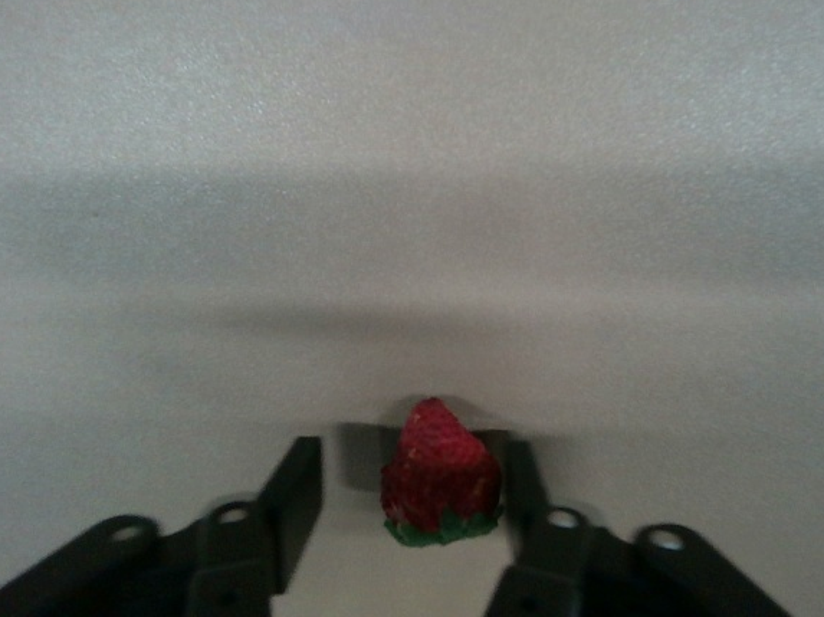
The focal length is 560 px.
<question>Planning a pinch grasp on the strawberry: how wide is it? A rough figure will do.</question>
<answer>3 cm</answer>
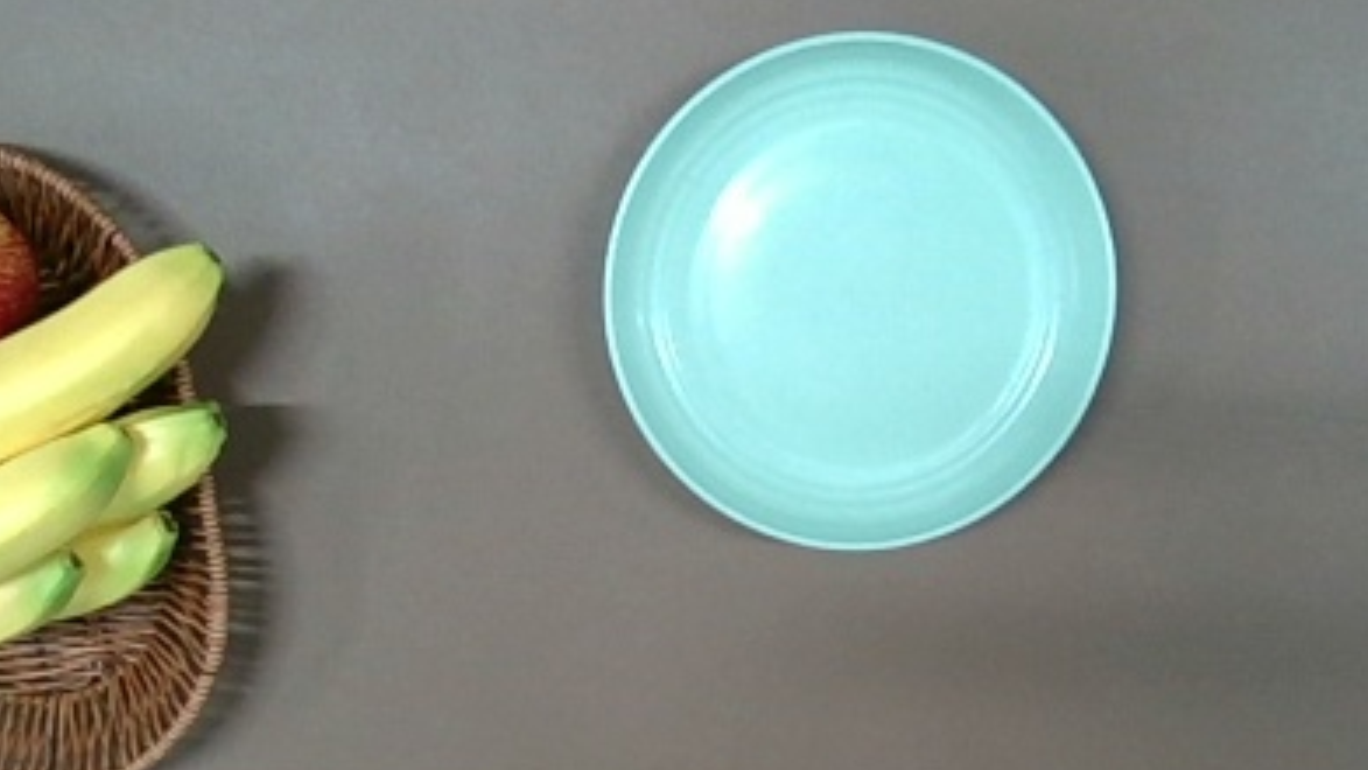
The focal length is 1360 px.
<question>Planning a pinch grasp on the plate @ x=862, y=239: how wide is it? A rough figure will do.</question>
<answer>20 cm</answer>
